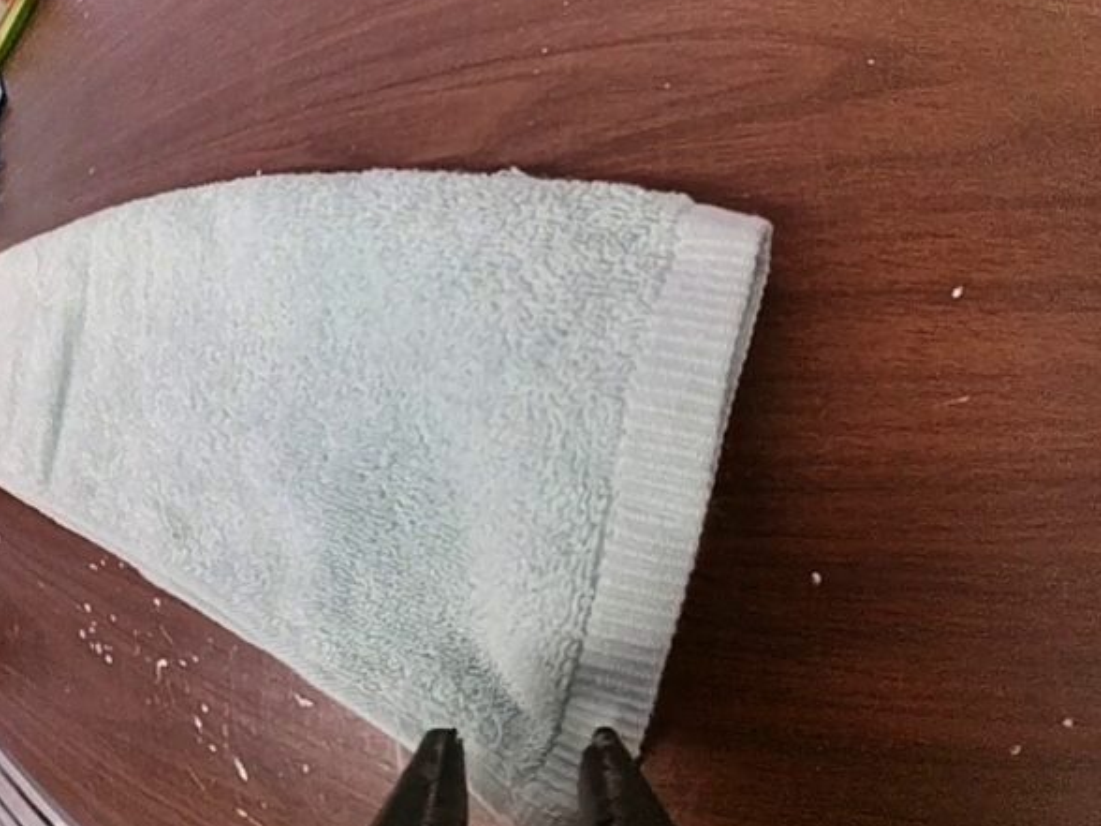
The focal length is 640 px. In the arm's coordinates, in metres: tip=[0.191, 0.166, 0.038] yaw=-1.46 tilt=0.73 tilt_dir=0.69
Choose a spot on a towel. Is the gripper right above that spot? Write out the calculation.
Towel: at (396, 418)
Going straight down, the gripper lands at: (552, 734)
Gap right in the picture ≈ -0.037 m
Gap up in the picture ≈ 0.060 m
Picture right, in the arm's axes = (cos(yaw), sin(yaw)) = (cos(-1.46), sin(-1.46)) = (0.111, -0.994)
Picture up, in the arm's axes = (-sin(yaw), cos(yaw)) = (0.994, 0.111)
Move = gap right · picture right + gap up · picture up = -0.037 · (0.111, -0.994) + 0.060 · (0.994, 0.111) = (0.056, 0.043) m
New position = tip + move = (0.191, 0.166) + (0.056, 0.043) = (0.247, 0.209) m
Distance to move = √(0.056² + 0.043²) = 0.071 m
Lined up (within 0.02 m)? 0.071 ≥ 0.02, so no
